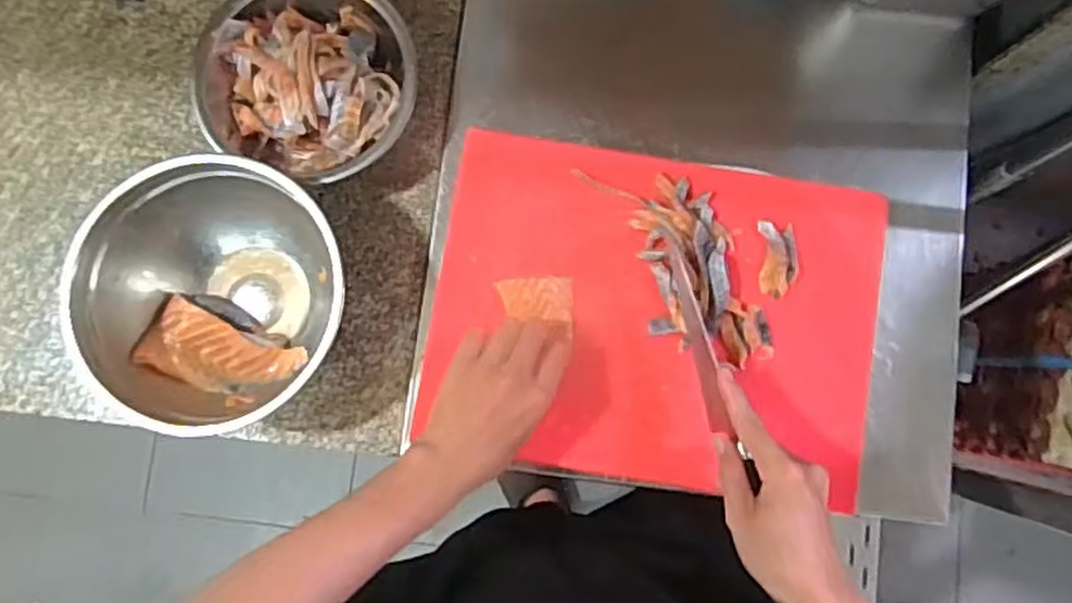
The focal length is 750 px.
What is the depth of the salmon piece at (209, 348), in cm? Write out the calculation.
Edge pixels: (150, 322), (296, 376)
True size ≈ 13.2 cm
Apparent size = √((296 - 150)² + (376 - 322)²) = 156 px
Distance = focal length · true size / apparent size = 750 · 13.2 / 156 = 63.5 cm
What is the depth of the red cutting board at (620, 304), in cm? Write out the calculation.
Edge pixels: (434, 292), (873, 358)
True size ≈ 38.7 cm
Apparent size = √((873 - 434)² + (358 - 292)²) = 444 px
Distance = focal length · true size / apparent size = 750 · 38.7 / 444 = 65.4 cm
